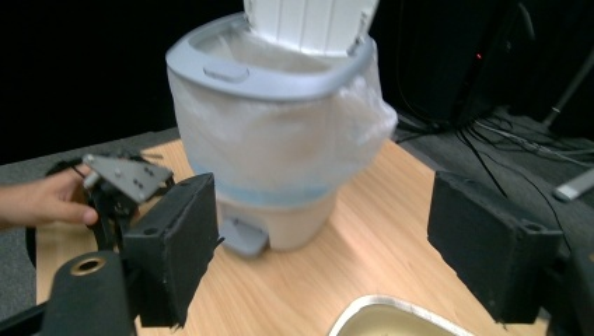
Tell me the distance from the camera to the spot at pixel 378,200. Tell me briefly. Somewhere near 0.49 m.
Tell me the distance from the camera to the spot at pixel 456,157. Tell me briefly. Somewhere near 1.65 m.
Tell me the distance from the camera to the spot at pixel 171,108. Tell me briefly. Somewhere near 1.51 m.
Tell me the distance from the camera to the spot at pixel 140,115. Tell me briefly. Somewhere near 1.45 m.
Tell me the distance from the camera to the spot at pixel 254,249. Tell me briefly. Somewhere near 0.38 m.
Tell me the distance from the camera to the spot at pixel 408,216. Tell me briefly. Somewhere near 0.47 m.
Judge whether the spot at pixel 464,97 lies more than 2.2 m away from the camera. No.
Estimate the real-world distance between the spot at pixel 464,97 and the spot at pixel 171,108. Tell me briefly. About 1.53 m apart.
